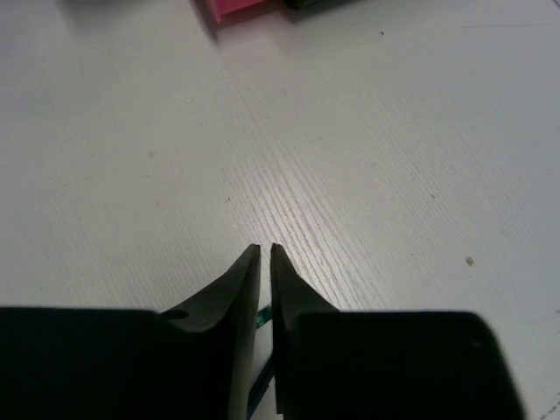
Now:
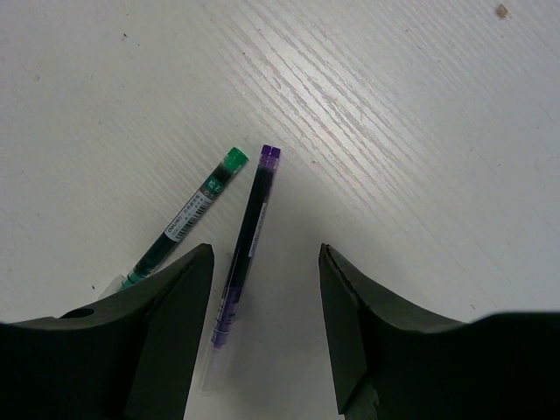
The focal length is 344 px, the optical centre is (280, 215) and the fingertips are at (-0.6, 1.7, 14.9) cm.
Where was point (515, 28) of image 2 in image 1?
[477, 274]
